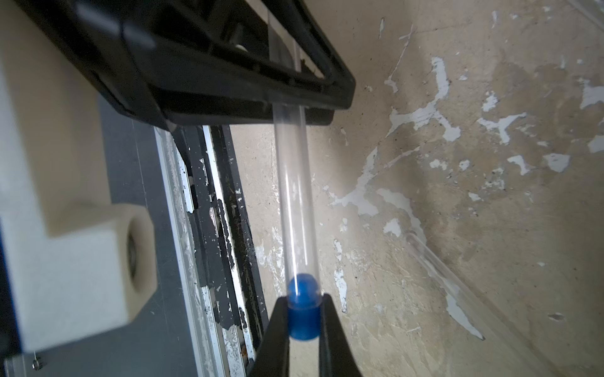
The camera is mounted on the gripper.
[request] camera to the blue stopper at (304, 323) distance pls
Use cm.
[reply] 8
